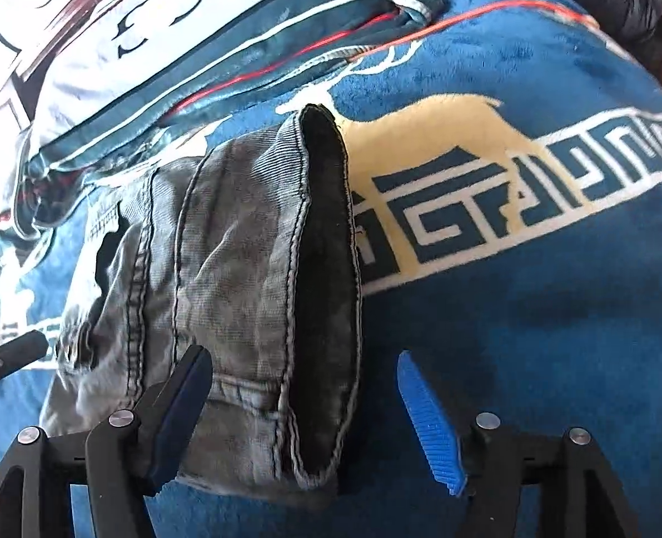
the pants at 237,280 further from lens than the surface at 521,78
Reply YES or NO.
NO
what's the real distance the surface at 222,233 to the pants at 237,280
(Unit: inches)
1.1 in
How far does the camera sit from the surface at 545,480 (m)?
0.060 m
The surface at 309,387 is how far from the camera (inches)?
5.1 in
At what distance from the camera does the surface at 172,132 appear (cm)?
35.1 cm
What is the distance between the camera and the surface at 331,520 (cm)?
12.3 cm
